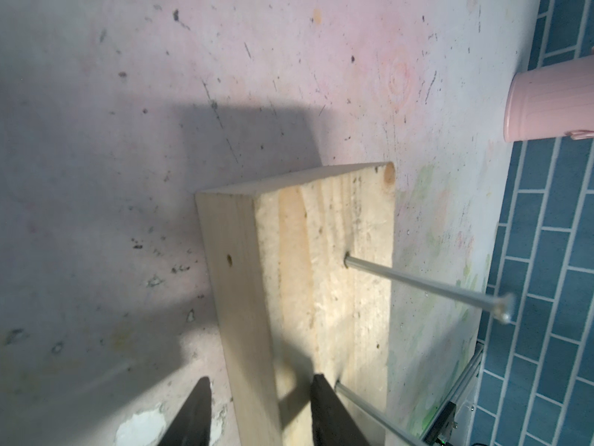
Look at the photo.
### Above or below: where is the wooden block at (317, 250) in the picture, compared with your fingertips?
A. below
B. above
B. above

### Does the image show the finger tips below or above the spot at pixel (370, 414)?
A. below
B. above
B. above

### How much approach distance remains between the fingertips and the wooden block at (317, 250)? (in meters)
0.012m.

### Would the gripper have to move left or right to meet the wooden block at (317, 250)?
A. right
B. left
A. right

